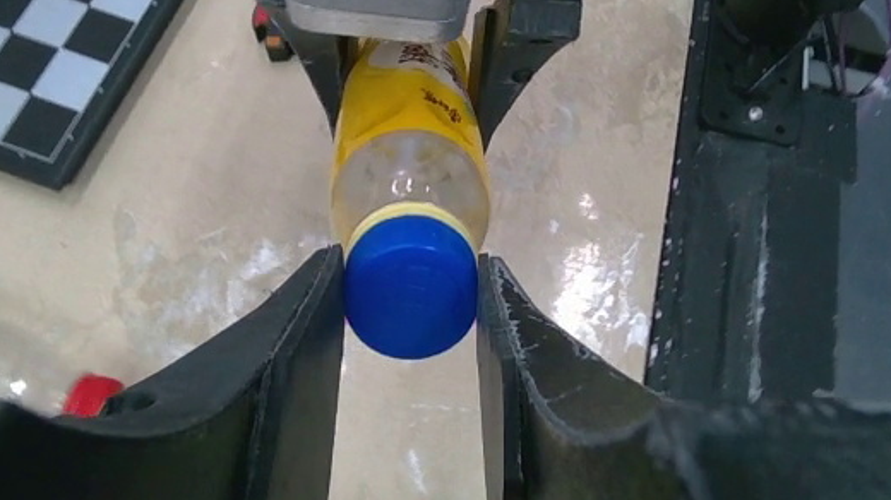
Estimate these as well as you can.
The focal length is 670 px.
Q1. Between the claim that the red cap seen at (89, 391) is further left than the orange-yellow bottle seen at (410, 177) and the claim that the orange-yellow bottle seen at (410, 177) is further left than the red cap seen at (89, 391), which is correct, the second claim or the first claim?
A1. The first claim.

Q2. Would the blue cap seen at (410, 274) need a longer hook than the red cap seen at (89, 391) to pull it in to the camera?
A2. No.

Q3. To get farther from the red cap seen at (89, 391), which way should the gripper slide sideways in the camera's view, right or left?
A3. Right.

